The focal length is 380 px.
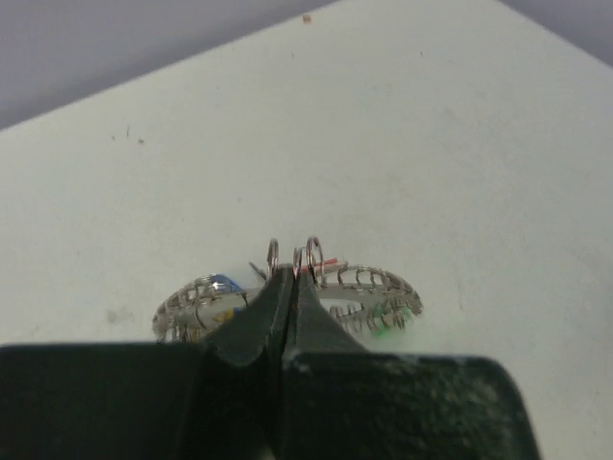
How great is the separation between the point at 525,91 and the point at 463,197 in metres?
0.191

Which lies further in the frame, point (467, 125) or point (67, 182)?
point (467, 125)

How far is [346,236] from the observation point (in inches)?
13.47

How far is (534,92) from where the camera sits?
1.478 ft

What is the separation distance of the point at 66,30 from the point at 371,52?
33.6cm

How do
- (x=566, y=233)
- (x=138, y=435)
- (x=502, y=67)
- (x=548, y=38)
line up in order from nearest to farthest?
(x=138, y=435) → (x=566, y=233) → (x=502, y=67) → (x=548, y=38)

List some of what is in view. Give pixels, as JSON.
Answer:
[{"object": "keys", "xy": [223, 286]}, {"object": "keyring", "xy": [374, 281]}]

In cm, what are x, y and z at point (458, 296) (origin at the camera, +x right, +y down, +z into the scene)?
(12.6, 5.5, 31.5)

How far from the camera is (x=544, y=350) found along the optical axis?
11.53 inches

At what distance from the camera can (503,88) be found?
45.4 centimetres

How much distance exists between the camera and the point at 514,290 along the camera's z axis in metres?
0.319

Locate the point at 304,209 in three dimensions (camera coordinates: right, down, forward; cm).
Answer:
(-0.2, -1.9, 35.6)

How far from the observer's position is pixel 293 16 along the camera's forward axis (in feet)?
1.676

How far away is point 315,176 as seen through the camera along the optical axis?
0.377 m

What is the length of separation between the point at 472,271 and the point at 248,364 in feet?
1.041

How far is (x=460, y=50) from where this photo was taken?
48.9 centimetres

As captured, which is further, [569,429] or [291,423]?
[569,429]

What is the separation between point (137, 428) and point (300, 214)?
12.82 inches
